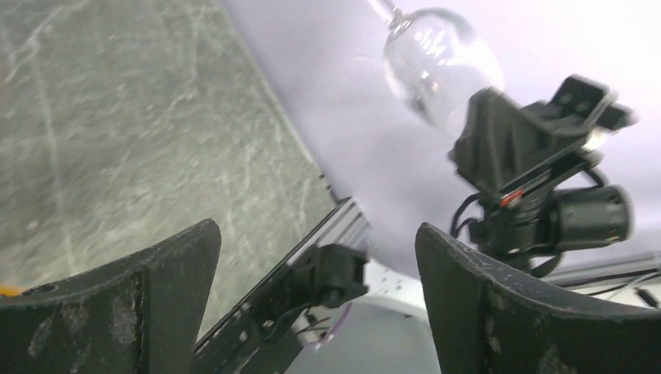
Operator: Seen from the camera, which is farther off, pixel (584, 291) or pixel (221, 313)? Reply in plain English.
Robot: That's pixel (584, 291).
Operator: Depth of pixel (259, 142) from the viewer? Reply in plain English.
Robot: 67.4 cm or so.
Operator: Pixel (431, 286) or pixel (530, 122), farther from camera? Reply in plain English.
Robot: I think pixel (530, 122).
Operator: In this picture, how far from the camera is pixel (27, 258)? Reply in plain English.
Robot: Around 35.9 cm.
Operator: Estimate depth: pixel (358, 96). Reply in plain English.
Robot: Roughly 71.8 cm from the viewpoint.
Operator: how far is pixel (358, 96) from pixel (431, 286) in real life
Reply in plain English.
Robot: Approximately 63.3 cm.
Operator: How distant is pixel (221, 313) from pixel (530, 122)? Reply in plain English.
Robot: Approximately 44.5 cm.
